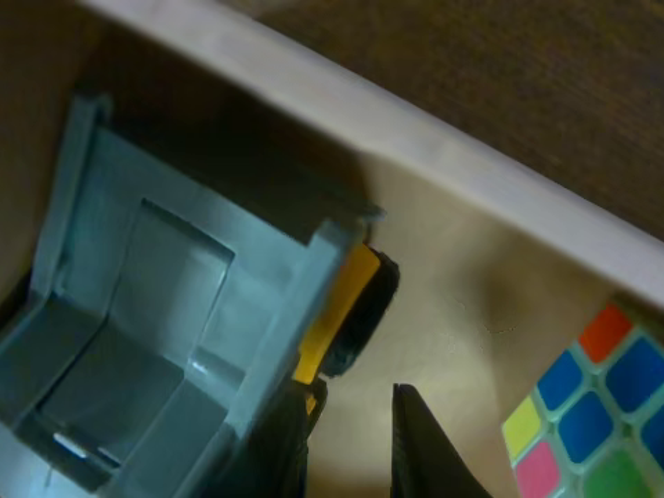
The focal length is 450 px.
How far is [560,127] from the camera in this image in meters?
0.12

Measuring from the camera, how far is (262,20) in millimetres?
119

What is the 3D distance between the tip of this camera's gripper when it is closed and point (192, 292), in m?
0.04

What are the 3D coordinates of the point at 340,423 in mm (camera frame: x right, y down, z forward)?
(3, 62, 159)

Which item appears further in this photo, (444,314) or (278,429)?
(444,314)

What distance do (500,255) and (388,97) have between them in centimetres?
5.5

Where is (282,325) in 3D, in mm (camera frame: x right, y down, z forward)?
(-11, 17, 101)

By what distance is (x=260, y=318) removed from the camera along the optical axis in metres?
0.10

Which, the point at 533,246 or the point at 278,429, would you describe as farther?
the point at 533,246

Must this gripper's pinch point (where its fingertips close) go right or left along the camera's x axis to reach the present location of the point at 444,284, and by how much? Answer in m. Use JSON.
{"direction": "right", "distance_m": 0.034}

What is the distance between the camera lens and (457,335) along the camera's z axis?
0.463ft

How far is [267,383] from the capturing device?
105 mm

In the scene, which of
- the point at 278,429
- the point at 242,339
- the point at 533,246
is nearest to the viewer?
the point at 278,429

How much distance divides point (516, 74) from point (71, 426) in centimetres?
14.3

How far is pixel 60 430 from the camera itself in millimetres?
110

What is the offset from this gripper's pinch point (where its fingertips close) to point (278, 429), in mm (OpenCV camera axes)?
(-10, -4, -19)

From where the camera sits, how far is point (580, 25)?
0.358ft

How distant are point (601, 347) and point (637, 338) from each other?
11 mm

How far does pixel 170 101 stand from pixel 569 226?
118mm

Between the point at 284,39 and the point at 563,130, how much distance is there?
3.07 inches

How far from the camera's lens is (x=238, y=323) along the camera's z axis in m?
0.10

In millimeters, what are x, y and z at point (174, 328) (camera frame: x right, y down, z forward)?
(-39, 20, 113)

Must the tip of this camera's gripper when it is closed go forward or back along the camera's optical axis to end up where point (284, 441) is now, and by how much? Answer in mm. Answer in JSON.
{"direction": "back", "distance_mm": 21}

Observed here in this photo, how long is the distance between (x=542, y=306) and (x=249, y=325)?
88 mm

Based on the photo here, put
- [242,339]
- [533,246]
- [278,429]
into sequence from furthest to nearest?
[533,246]
[242,339]
[278,429]

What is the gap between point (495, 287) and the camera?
134 millimetres

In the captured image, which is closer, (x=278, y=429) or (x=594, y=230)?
(x=278, y=429)
